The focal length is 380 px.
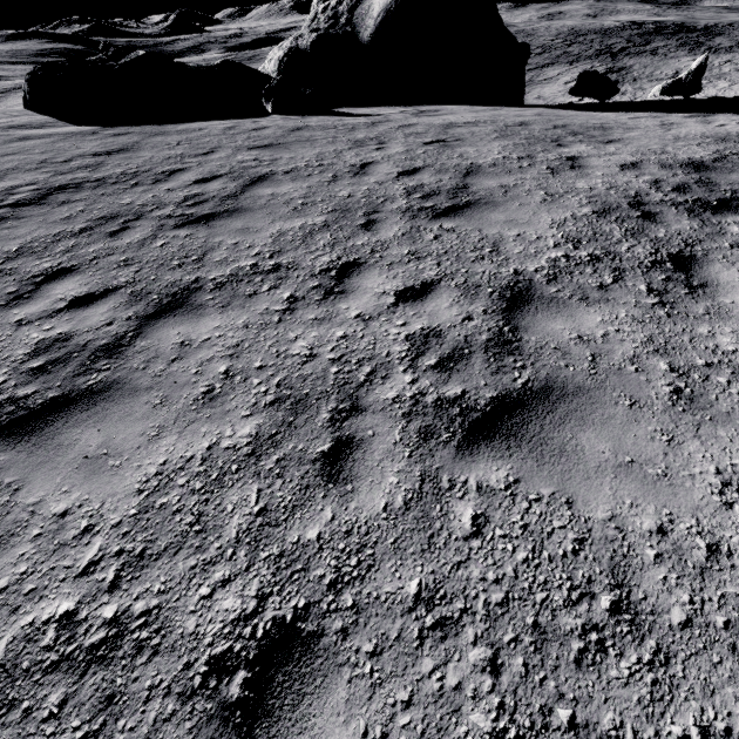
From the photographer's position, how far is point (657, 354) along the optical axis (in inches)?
137

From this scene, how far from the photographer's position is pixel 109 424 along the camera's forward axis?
3331mm

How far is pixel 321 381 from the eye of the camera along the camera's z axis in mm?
3515

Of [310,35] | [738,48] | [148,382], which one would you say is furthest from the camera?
[738,48]

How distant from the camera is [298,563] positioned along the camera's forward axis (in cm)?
241

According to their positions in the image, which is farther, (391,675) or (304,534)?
(304,534)

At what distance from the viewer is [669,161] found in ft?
23.3

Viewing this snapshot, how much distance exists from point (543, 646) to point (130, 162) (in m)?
11.4

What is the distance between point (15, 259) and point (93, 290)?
1964 mm

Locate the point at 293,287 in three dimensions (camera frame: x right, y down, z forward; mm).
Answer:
(-946, -1020, 4691)

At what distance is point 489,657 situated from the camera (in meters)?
2.01

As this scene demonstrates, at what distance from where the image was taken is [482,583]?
7.42 ft

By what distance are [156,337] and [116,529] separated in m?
2.20

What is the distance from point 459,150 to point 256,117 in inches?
346

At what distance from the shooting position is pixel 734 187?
20.1ft

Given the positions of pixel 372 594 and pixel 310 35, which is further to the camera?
pixel 310 35

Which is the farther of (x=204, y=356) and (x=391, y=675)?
(x=204, y=356)

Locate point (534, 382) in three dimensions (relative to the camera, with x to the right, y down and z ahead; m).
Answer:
(1.46, 0.12, 3.33)

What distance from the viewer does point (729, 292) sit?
409 centimetres

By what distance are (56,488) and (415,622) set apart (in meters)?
2.84

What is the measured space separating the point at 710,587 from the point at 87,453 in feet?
14.6

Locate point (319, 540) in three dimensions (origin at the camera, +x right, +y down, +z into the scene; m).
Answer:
(-0.33, 1.14, 2.51)

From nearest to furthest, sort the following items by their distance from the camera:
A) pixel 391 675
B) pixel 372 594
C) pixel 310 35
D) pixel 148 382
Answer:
1. pixel 391 675
2. pixel 372 594
3. pixel 148 382
4. pixel 310 35
